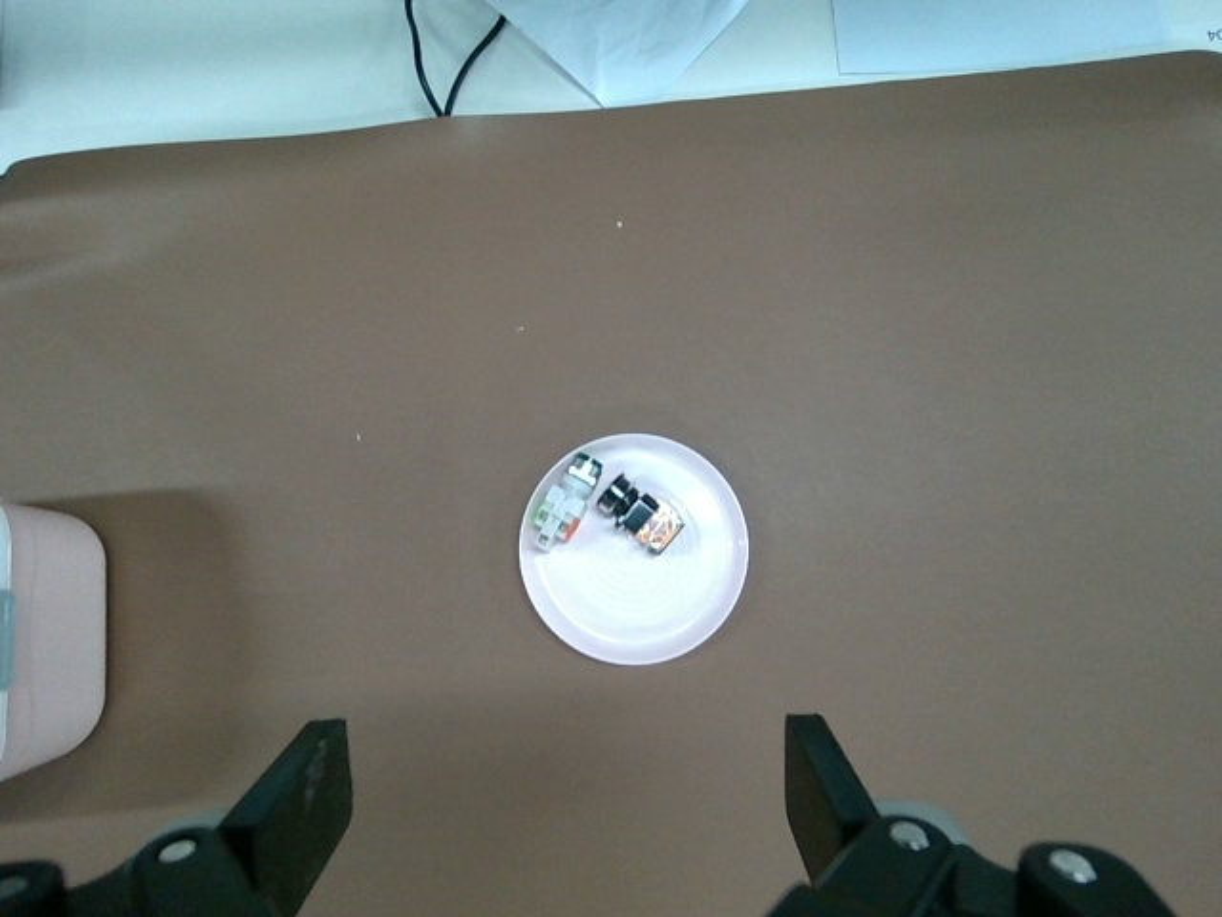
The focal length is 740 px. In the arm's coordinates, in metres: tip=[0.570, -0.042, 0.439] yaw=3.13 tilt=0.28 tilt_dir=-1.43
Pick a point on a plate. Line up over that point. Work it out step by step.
Plate: pixel (631, 612)
Going straight down, the gripper lands at: (624, 622)
Offset right in the image: about 0.005 m
Offset up in the image: about 0.008 m
Image right, in the arm's axes = (cos(yaw), sin(yaw)) = (cos(3.13), sin(3.13)) = (-1.000, 0.012)
Image up, in the arm's axes = (-sin(yaw), cos(yaw)) = (-0.012, -1.000)
Move = offset right * image right + offset up * image up = 0.005 * (-1.000, 0.012) + 0.008 * (-0.012, -1.000) = (-0.005, -0.008) m
Target = tip + move = (0.570, -0.042) + (-0.005, -0.008) = (0.565, -0.050) m
Length of the move = sqrt((-0.005)^2 + (-0.008)^2) = 0.009 m
Already lined up (within 0.02 m)? 0.009 < 0.02, so yes
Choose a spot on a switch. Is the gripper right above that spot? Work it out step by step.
Switch: pixel (646, 520)
Going straight down, the gripper lands at: (624, 622)
Offset right in the image: about 0.020 m
Offset up in the image: about 0.080 m
Image right, in the arm's axes = (cos(yaw), sin(yaw)) = (cos(3.13), sin(3.13)) = (-1.000, 0.012)
Image up, in the arm's axes = (-sin(yaw), cos(yaw)) = (-0.012, -1.000)
Move = offset right * image right + offset up * image up = 0.020 * (-1.000, 0.012) + 0.080 * (-0.012, -1.000) = (-0.021, -0.080) m
Target = tip + move = (0.570, -0.042) + (-0.021, -0.080) = (0.549, -0.122) m
Length of the move = sqrt((-0.021)^2 + (-0.080)^2) = 0.083 m
Lined up (within 0.02 m)? 0.083 >= 0.02, so no
